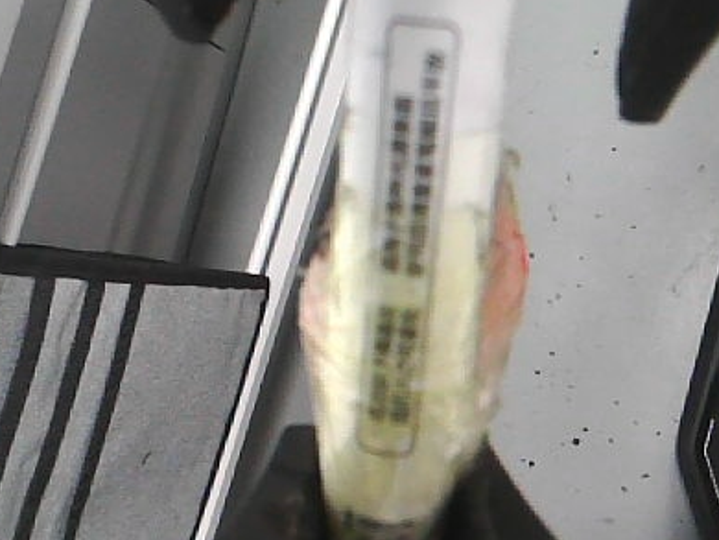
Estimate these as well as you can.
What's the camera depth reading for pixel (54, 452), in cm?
42.9 cm
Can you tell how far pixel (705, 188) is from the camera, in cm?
94.1 cm
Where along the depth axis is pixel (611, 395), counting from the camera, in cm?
95.5 cm
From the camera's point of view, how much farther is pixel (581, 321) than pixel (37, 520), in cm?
53.4 cm
